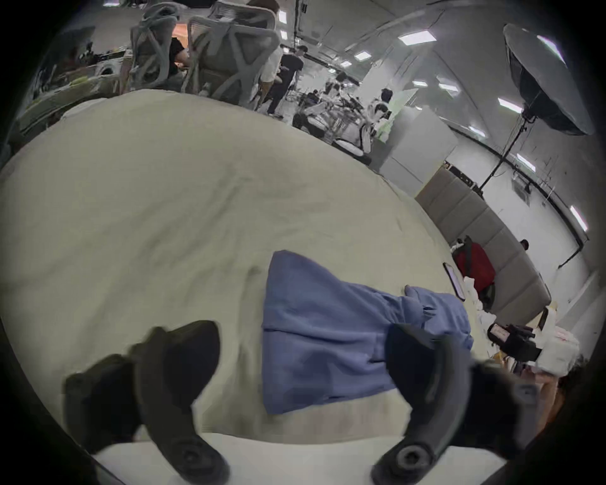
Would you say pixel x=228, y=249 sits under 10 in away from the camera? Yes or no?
Yes.
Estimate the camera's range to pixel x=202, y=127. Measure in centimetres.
About 36.0 cm.
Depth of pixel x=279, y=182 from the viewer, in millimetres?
About 328 mm.
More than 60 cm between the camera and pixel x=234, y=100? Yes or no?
Yes.
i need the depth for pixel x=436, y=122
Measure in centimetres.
About 204.7 cm.
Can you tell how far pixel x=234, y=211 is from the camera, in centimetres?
About 22.4 cm.
